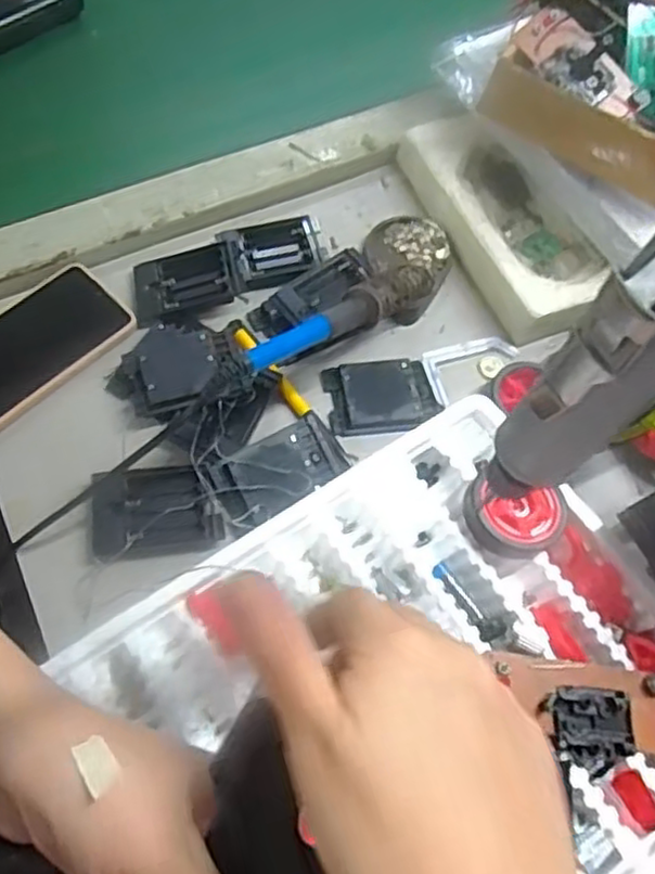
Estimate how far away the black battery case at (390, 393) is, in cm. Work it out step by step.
Edge pixels: (330, 408), (444, 398)
Actual size ≈ 8.2 cm
Size in the image = √((444 − 330)² + (408 − 398)²) = 114 px
Focal length ≈ 730 px
Depth = focal length × actual size / size in the image = 730 × 8.2 / 114 = 52.5 cm
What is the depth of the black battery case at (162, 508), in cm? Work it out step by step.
Edge pixels: (88, 531), (219, 531)
Actual size ≈ 8.5 cm
Size in the image = 219 − 88 = 131 px
Depth = focal length × actual size / size in the image = 730 × 8.5 / 131 = 47.4 cm
